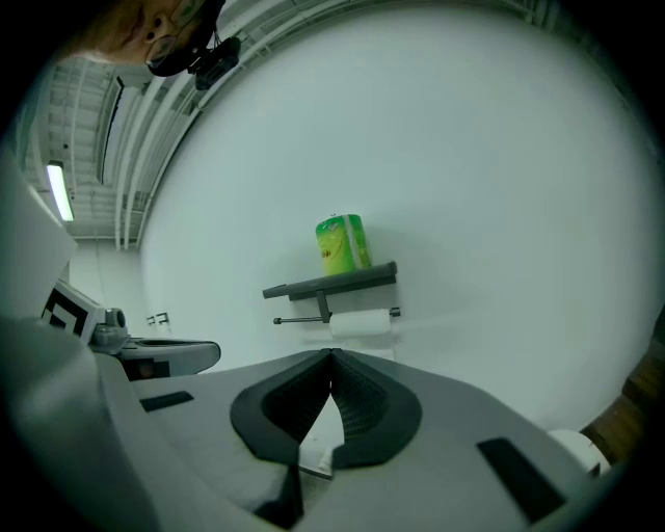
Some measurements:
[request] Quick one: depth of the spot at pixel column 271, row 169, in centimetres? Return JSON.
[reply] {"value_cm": 42.2}
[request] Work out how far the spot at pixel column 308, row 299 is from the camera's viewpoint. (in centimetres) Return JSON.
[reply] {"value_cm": 40.0}
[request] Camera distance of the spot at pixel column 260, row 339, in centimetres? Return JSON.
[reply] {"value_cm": 49.0}
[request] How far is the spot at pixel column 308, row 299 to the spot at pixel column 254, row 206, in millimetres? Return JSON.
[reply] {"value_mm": 343}
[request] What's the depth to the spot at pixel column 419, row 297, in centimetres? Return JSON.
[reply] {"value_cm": 29.8}
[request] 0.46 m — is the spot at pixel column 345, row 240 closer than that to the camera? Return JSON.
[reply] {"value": true}
